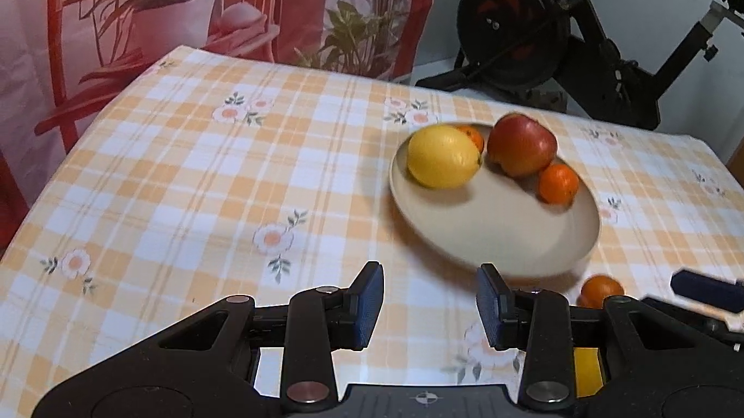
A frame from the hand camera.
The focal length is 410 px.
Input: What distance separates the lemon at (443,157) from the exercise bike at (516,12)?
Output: Best guess: 46.2 inches.
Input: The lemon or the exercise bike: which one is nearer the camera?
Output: The lemon is closest.
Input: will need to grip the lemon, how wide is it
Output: Probably around 2.5 inches.
